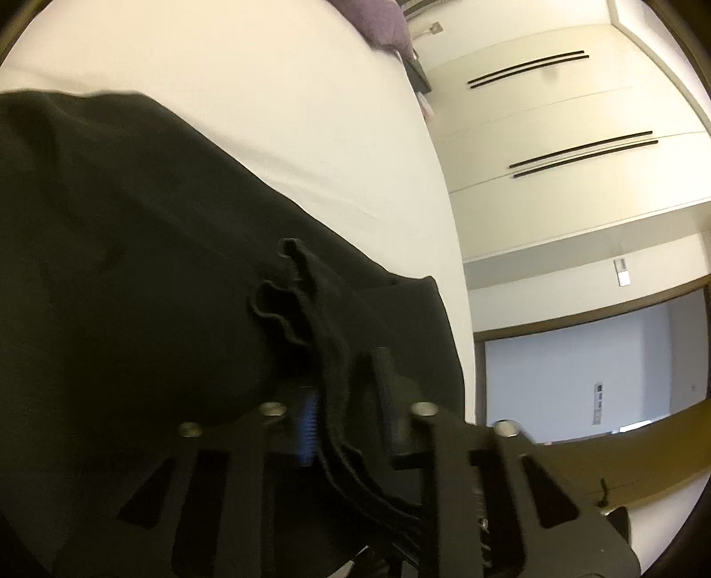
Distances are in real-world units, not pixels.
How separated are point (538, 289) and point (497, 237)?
1.893 ft

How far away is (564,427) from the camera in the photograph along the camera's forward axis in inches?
52.29

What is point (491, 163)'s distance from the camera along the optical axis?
1.319 metres

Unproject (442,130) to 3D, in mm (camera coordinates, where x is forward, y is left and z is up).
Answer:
(1519, -597, 1062)

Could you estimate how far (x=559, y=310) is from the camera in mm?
1439

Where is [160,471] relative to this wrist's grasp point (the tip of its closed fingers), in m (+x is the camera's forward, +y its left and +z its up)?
(-0.083, 0.048, -0.010)

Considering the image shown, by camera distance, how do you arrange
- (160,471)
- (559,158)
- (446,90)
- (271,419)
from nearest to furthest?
(160,471) → (271,419) → (559,158) → (446,90)

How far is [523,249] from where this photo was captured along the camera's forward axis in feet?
4.067

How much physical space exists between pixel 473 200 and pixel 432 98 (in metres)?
0.908

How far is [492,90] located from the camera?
1308mm

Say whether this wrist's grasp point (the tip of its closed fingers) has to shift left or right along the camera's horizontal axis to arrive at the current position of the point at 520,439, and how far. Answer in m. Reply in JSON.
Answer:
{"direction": "right", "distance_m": 0.051}

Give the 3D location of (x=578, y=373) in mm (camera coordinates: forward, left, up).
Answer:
(1337, -1516, -523)

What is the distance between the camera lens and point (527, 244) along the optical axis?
1.198 meters

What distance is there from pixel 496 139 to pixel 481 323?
3.993 ft

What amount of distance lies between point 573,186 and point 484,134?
0.626 metres

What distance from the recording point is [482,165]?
4.432ft

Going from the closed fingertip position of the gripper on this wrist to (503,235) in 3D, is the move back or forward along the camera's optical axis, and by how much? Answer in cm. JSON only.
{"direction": "forward", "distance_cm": 115.9}

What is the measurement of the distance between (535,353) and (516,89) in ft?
5.849

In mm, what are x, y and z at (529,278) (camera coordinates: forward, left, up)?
(1576, -1186, 105)

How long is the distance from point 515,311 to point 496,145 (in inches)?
42.11

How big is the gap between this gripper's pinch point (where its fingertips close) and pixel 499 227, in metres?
1.468

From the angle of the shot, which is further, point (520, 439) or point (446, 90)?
point (446, 90)

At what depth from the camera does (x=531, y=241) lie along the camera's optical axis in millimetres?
1185

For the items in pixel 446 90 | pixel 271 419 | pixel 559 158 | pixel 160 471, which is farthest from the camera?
pixel 446 90

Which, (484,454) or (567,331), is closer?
(484,454)

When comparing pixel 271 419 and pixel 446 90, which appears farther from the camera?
pixel 446 90

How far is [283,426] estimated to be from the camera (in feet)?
0.250
